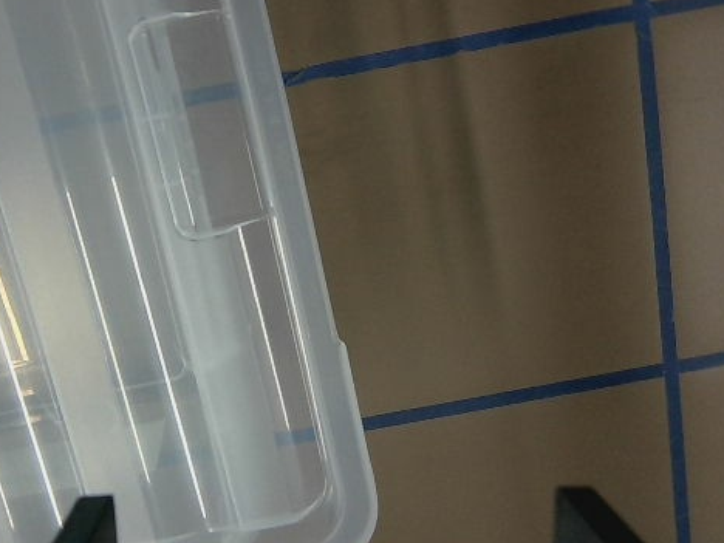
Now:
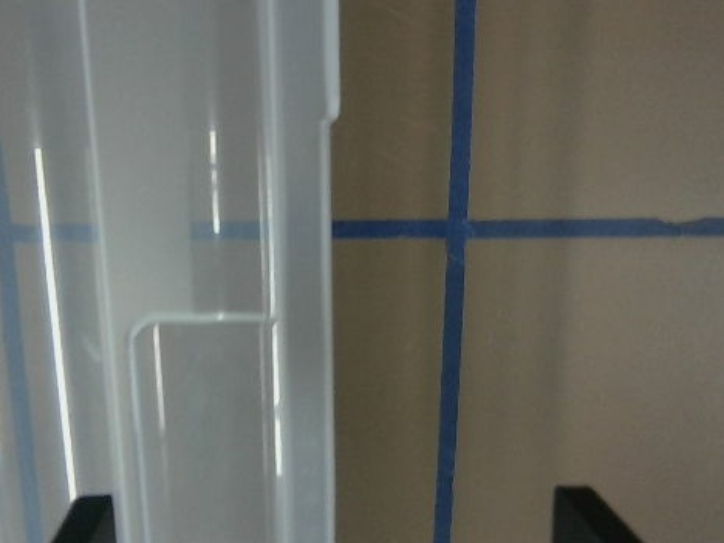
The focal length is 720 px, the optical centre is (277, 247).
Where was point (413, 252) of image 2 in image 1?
[609, 38]
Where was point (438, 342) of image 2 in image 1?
[639, 113]
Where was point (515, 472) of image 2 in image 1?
[719, 219]
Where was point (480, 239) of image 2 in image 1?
[661, 17]
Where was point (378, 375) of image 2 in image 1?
[593, 151]
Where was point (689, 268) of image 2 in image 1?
out of view
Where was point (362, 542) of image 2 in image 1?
[598, 307]
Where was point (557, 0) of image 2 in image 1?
out of view
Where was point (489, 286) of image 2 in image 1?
[674, 57]
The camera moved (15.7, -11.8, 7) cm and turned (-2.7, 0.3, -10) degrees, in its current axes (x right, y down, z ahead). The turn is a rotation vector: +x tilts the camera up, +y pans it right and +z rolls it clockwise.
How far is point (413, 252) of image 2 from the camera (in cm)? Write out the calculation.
Same point in image 1: (609, 38)
Lens distortion: small
With the camera's turn undone = (609, 38) rotated by (2.7, -0.3, 10) degrees = (643, 63)
Parallax in x = 643 - 413 = 230 px
Pixels from centre = 643 - 277 = 366 px
Depth = (focal length · move right - pixels from centre · move ahead) / parallax = (720 · 15.7 - 366 · 7) / 230 = (11304 - 2562) / 230 = 8742 / 230 = 38.0 cm
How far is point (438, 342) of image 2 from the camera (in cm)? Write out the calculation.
Same point in image 1: (639, 113)
Lens distortion: small
With the camera's turn undone = (639, 113) rotated by (2.7, -0.3, 10) degrees = (658, 143)
Parallax in x = 658 - 438 = 220 px
Pixels from centre = 658 - 277 = 381 px
Depth = (focal length · move right - pixels from centre · move ahead) / parallax = (720 · 15.7 - 381 · 7) / 220 = (11304 - 2667) / 220 = 8637 / 220 = 39.3 cm
